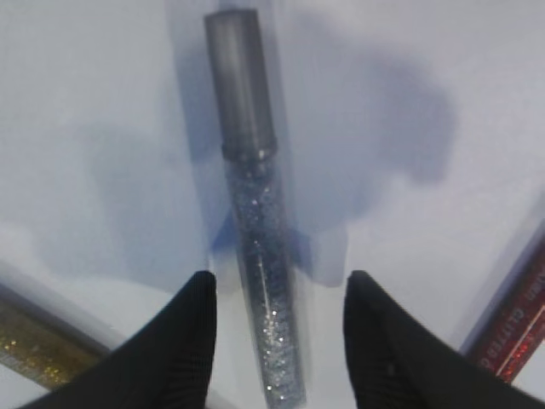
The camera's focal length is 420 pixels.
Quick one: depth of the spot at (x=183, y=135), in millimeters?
106mm.
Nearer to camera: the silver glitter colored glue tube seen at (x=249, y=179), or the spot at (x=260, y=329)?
The silver glitter colored glue tube seen at (x=249, y=179).
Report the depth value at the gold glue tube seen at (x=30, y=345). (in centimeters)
11.7cm.
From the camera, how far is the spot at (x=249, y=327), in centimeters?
13.6cm.
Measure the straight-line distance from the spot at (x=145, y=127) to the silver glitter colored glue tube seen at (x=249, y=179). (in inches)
1.1in.
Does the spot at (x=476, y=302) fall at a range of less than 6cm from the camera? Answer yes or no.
No.
